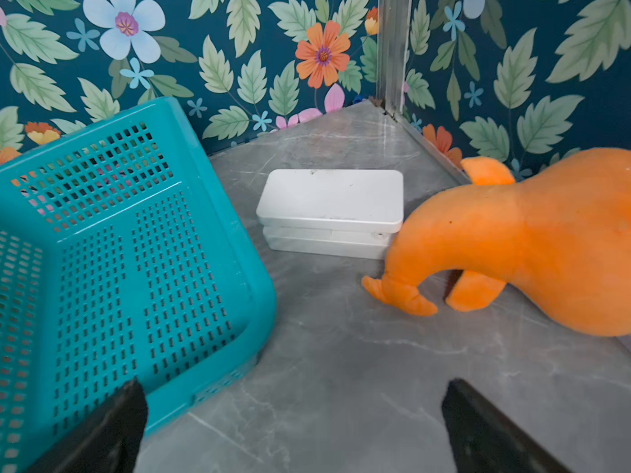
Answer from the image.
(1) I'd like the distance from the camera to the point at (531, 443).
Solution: About 76 millimeters.
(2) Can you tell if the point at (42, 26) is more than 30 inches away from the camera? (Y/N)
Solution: N.
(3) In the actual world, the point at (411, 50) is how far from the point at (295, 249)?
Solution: About 307 millimeters.
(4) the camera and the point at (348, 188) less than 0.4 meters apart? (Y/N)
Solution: Y.
